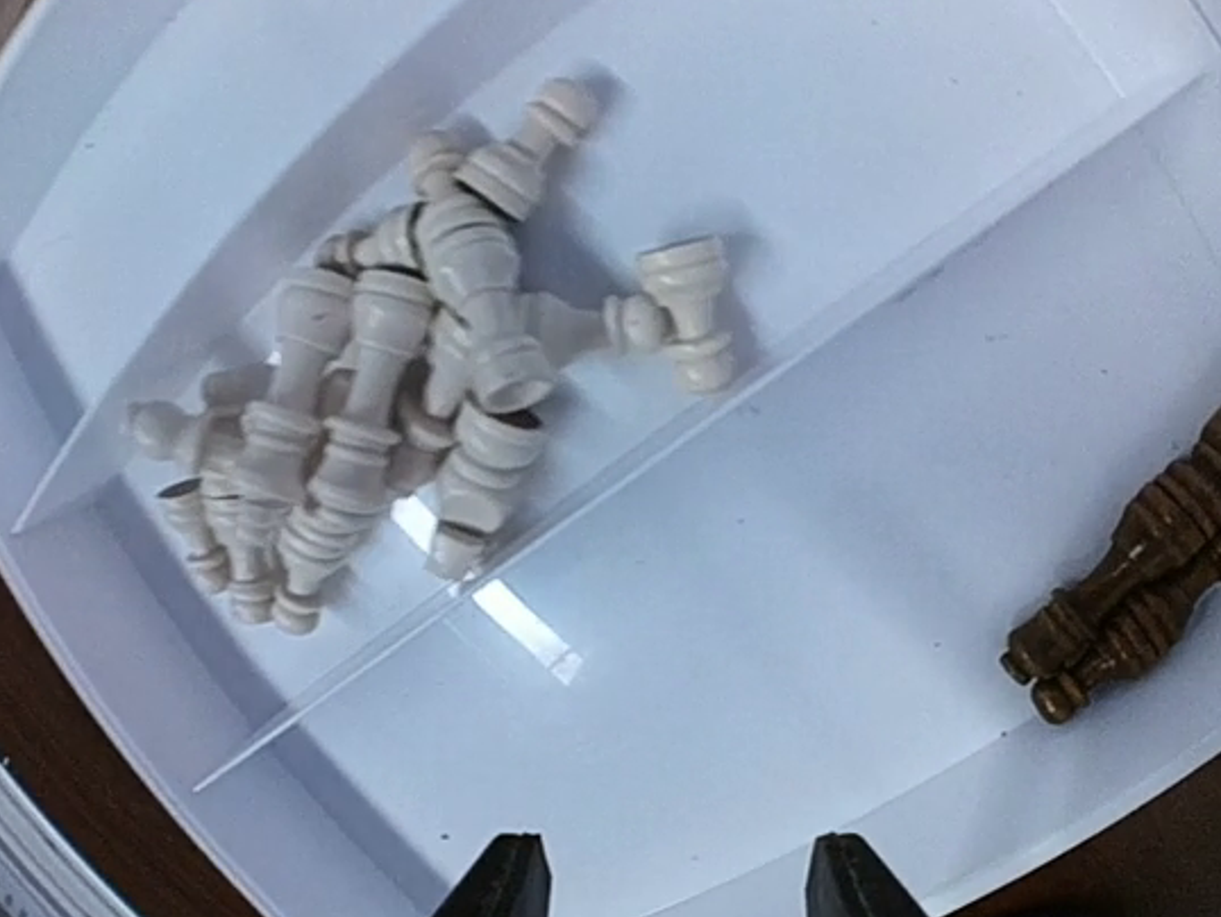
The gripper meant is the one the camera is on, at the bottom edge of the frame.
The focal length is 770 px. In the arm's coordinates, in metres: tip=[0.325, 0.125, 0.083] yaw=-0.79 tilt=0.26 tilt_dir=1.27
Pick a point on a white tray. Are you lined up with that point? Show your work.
White tray: at (1020, 184)
Spot straight below the gripper: (717, 662)
Gap right in the image ≈ 0.060 m
Gap up in the image ≈ 0.097 m
Image right, in the arm's axes = (cos(yaw), sin(yaw)) = (cos(-0.79), sin(-0.79)) = (0.704, -0.710)
Image up, in the arm's axes = (-sin(yaw), cos(yaw)) = (0.710, 0.704)
Move = gap right × image right + gap up × image up = 0.060 × (0.704, -0.710) + 0.097 × (0.710, 0.704) = (0.111, 0.026) m
New position = tip + move = (0.325, 0.125) + (0.111, 0.026) = (0.436, 0.151) m
Distance to move = √(0.111² + 0.026²) = 0.114 m
Lined up (within 0.02 m)? 0.114 ≥ 0.02, so no
